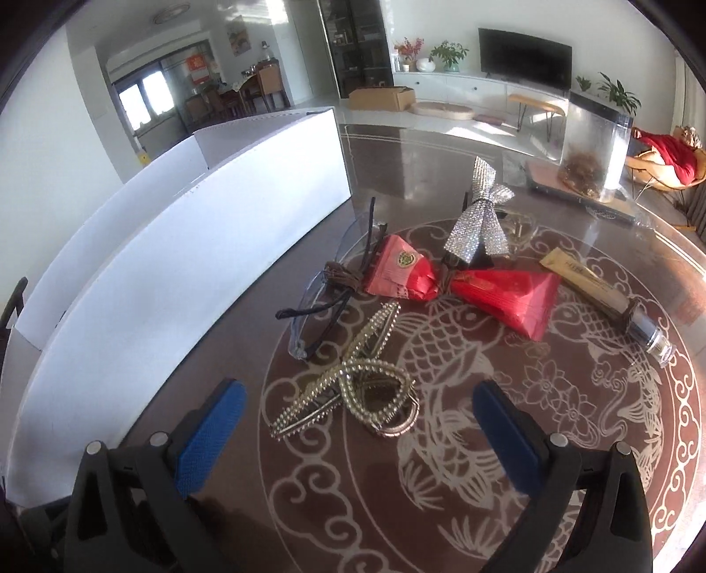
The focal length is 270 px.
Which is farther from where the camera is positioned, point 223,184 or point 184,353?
point 184,353

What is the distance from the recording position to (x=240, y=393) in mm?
103

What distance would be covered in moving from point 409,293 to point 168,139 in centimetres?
548.1

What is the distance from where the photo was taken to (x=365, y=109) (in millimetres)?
2303

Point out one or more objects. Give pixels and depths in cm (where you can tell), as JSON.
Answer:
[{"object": "pink-red wrapped packet", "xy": [399, 273], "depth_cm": 16.8}, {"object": "silver rhinestone bow", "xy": [479, 225], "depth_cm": 15.8}, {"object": "brown cord knot", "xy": [342, 278]}, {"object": "silver cap", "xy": [646, 331]}, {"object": "bright red foil pouch", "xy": [508, 295], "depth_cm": 14.0}, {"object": "tall white cardboard box", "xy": [185, 265], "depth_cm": 15.7}]

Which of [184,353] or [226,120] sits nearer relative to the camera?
[184,353]

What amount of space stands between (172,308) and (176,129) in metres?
5.463

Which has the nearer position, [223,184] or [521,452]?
[521,452]

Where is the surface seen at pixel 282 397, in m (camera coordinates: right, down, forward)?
(-0.045, 0.057, 0.154)

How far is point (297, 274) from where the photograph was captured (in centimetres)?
21.6

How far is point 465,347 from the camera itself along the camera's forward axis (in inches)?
6.07

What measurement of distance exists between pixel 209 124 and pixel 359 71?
9.254 ft

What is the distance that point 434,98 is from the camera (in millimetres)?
2062

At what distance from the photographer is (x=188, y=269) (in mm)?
160

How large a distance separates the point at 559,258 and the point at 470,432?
157 mm

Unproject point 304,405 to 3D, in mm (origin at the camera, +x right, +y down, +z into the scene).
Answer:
(-30, 59, 146)

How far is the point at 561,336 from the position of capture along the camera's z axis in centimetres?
14.3

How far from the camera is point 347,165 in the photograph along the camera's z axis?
0.330 metres
